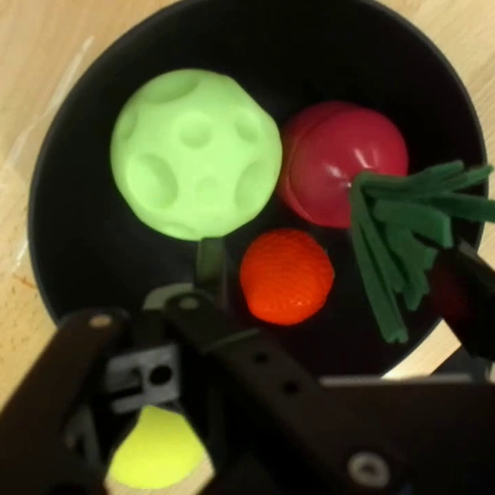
The segment joining the crimson onion at (345,159) and the pale yellow-green fruit at (197,155) has a length of 5.5 centimetres.
Width-wise, the pale yellow-green fruit comes in at 6.2 centimetres.
The crimson onion appears at a camera distance of 18.7 centimetres.
